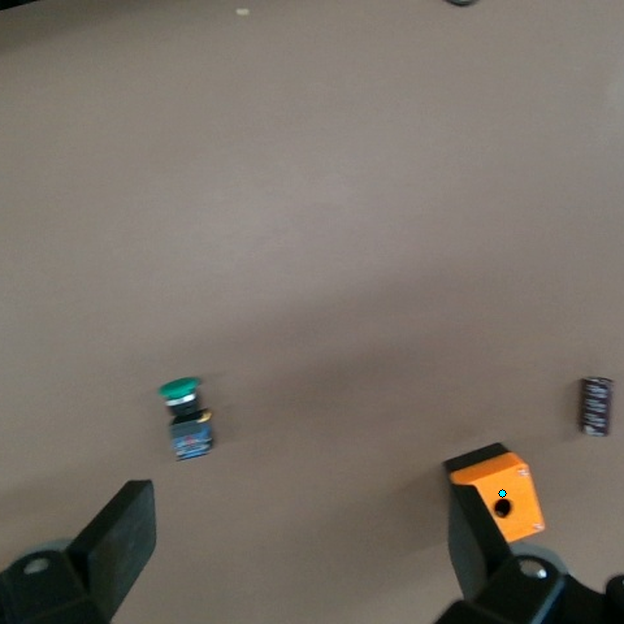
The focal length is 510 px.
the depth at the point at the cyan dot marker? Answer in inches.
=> About 20.2 inches.
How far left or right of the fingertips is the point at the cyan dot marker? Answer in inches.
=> Roughly 7.1 inches right for the point at the cyan dot marker.
